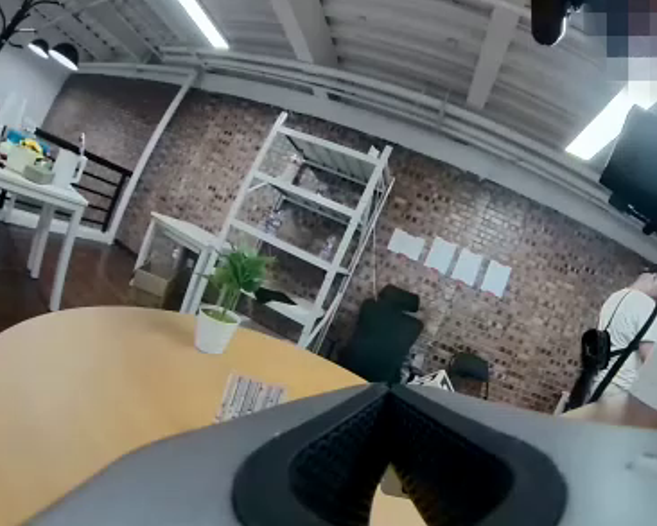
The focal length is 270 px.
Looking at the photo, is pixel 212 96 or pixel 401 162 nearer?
pixel 401 162

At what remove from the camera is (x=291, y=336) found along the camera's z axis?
8.424ft

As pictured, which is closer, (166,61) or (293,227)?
(293,227)

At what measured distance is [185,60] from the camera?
3.048 meters

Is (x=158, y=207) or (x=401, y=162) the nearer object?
(x=401, y=162)

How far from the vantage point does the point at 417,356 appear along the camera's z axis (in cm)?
231.3

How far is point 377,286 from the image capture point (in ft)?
8.088

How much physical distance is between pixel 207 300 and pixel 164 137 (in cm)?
237.8

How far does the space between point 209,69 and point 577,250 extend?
16.775ft

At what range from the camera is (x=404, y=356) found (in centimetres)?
193.7

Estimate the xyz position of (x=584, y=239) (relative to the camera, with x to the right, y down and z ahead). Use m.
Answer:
(2.524, -0.210, 1.943)

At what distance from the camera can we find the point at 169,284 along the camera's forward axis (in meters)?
2.325

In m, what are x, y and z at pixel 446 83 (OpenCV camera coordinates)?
(1.074, -1.756, 2.126)

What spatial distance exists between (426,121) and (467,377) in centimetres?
237.7

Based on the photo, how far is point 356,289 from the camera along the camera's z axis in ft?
8.194

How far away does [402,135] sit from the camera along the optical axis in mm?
2521

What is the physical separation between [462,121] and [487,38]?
2.845 feet

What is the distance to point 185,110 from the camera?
3342 millimetres

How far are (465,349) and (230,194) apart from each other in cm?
292.0

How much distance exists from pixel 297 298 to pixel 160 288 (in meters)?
1.194

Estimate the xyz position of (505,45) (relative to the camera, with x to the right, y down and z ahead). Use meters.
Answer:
(1.058, -1.400, 1.170)
